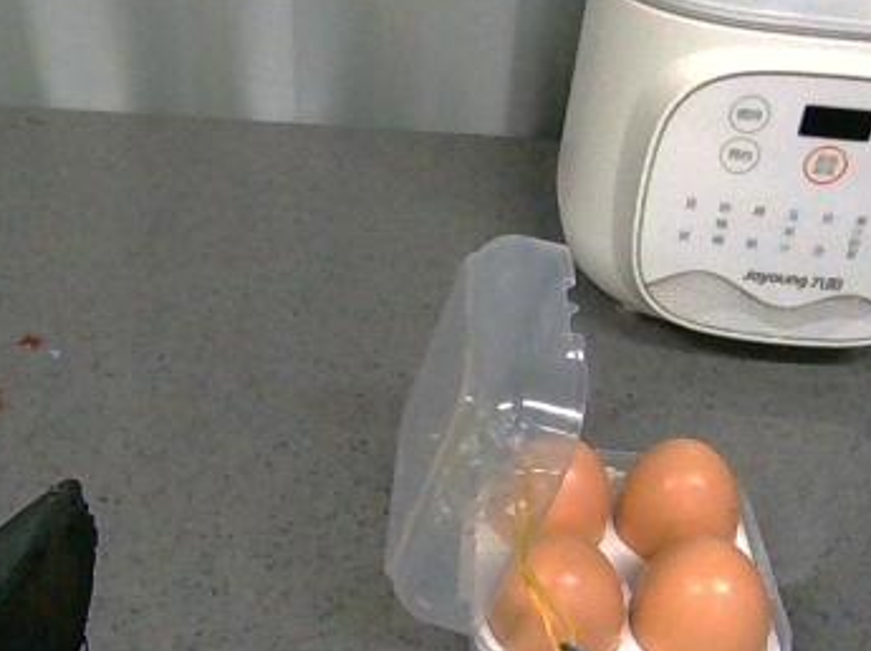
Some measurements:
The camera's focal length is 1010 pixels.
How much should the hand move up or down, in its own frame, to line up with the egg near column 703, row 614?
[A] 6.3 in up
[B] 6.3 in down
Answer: [B]
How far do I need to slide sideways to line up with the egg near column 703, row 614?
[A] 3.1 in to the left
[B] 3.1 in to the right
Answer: [B]
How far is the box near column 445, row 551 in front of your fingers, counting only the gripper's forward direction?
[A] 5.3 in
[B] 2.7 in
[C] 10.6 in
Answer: [A]
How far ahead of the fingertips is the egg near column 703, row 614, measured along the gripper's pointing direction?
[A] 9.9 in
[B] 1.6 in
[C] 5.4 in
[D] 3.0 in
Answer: [C]
